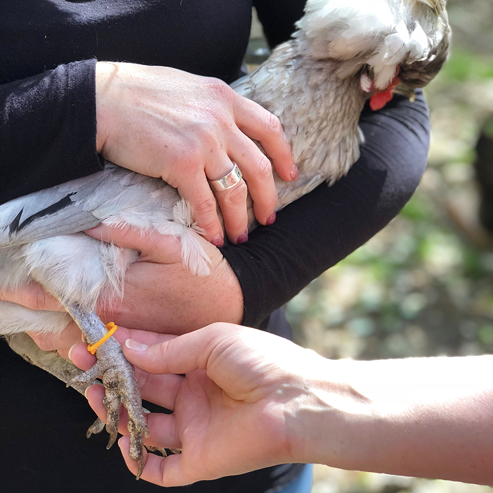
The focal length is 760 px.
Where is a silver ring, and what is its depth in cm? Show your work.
Position in the image: (227, 180)
Endpoints: (213, 188), (240, 171)
Apparent size = sqrt((240 - 213)^2 + (188 - 171)^2) = 32 px
True size ≈ 2.0 cm
Depth = focal length * true size / apparent size = 760 * 2.0 / 32 = 47.5 cm
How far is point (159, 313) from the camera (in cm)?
48.6
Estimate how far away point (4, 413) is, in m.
0.50
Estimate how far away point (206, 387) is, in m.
0.48
